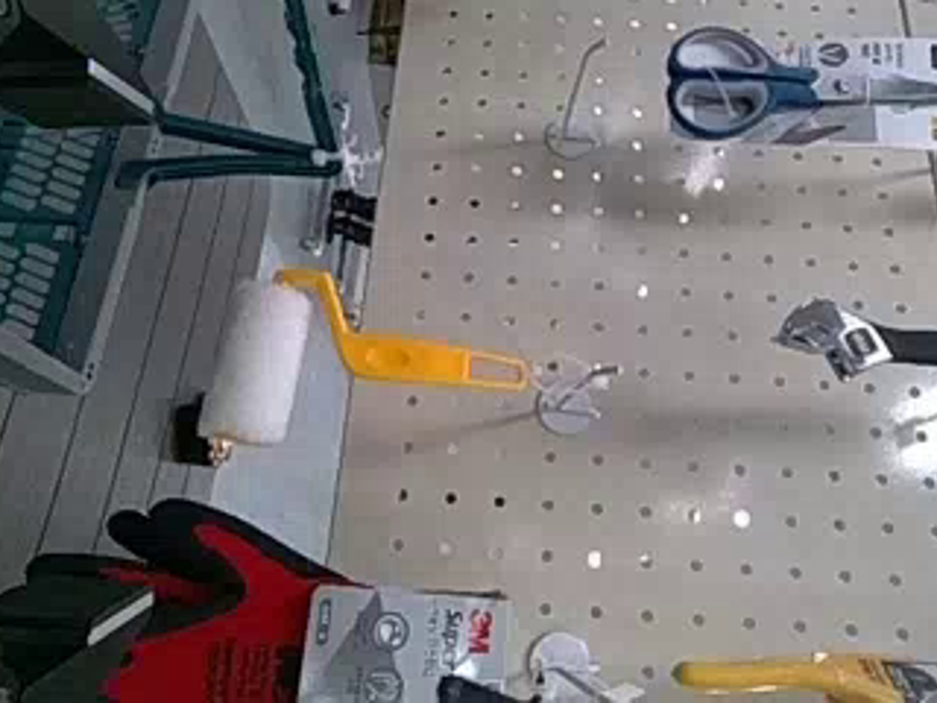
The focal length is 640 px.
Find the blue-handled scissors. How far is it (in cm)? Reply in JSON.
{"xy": [733, 86], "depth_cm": 37.5}
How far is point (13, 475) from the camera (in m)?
0.482
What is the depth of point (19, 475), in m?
0.487
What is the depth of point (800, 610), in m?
0.358
